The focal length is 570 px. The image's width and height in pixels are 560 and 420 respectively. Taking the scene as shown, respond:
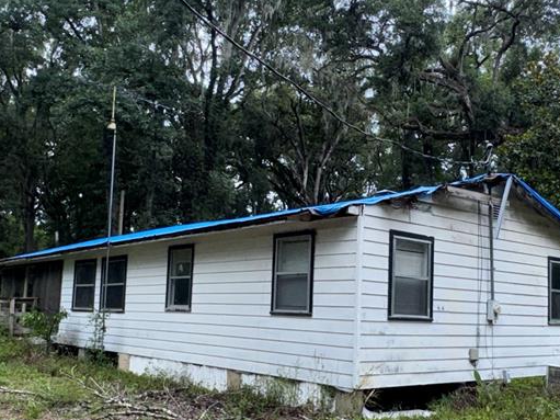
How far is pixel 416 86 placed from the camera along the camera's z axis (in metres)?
20.3

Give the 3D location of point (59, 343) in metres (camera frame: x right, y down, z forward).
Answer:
(-4.84, 2.98, 12.77)

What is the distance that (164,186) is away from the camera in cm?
2090

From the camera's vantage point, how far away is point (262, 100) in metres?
21.8

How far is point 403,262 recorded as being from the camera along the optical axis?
7195mm

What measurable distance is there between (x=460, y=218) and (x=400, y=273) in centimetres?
142

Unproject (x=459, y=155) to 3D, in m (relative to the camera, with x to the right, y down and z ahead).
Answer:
(6.48, -1.92, 20.49)

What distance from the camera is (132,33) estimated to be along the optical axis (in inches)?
773

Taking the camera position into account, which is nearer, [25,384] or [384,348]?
[384,348]

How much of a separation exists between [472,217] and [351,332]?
2.74m

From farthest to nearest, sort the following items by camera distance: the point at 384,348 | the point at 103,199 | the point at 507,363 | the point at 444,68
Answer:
the point at 103,199 > the point at 444,68 > the point at 507,363 > the point at 384,348

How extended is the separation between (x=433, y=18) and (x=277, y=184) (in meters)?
8.85

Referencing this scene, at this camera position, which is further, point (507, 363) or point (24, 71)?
point (24, 71)

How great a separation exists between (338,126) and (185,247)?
1220 cm

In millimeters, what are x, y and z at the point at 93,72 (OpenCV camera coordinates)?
(-5895, -4301, 19216)

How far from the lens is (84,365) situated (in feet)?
35.0

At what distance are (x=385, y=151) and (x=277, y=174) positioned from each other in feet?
14.7

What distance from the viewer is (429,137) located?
2045cm

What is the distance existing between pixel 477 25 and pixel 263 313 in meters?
16.2

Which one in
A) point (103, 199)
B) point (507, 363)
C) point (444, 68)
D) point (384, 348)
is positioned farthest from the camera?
point (103, 199)

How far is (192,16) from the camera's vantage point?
65.4 ft

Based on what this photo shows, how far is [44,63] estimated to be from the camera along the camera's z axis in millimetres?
21939

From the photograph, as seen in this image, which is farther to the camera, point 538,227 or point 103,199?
point 103,199
